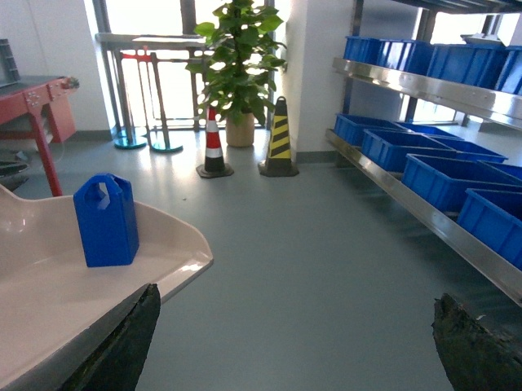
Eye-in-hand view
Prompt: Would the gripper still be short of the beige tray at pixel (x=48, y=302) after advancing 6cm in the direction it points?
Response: Yes

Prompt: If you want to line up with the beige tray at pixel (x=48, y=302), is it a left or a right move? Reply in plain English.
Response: With respect to the fingers, the beige tray at pixel (x=48, y=302) is located on the left.

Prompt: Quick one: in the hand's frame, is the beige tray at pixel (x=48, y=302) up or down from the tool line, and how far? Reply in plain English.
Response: In gripper coordinates, the vertical correction needed to align with the beige tray at pixel (x=48, y=302) is 15.0cm down.

